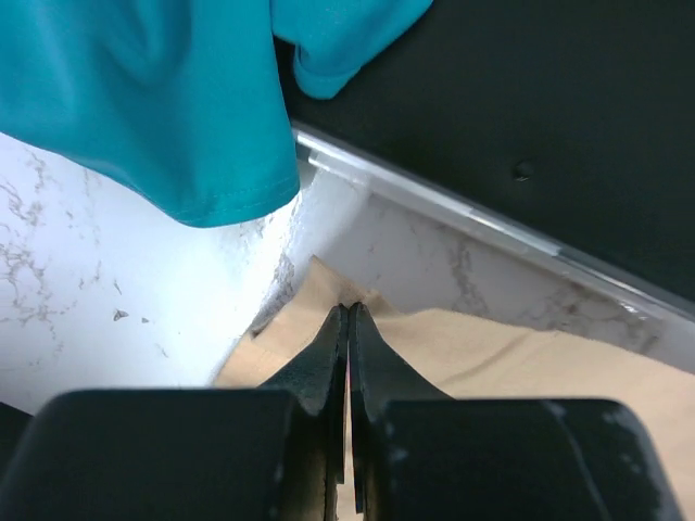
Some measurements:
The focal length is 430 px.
<question>What's the z-distance of the spot at pixel 387,314 from the camera? No need to be exact.</question>
<answer>22 cm</answer>
<question>Based on this photo, what's the distance between the spot at pixel 523,24 and the spot at pixel 680,129? No need to be exact.</question>
<answer>8 cm</answer>
<question>What depth would a depth sensor at the camera report for the spot at pixel 506,364? No need to be exact.</question>
<answer>24 cm</answer>
<question>farther from camera: the spot at pixel 523,24 than the spot at pixel 289,266?</question>
<answer>no</answer>
